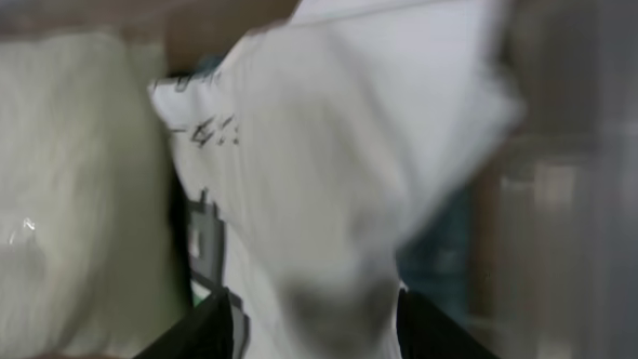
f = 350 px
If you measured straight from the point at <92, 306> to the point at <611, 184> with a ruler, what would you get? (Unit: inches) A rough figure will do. 10
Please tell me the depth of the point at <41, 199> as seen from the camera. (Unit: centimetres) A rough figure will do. 18
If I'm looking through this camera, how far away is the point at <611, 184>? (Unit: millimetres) 150
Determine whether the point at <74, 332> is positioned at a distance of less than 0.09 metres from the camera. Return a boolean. False
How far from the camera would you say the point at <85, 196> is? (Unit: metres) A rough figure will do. 0.18
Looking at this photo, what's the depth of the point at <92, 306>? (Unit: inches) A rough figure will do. 7
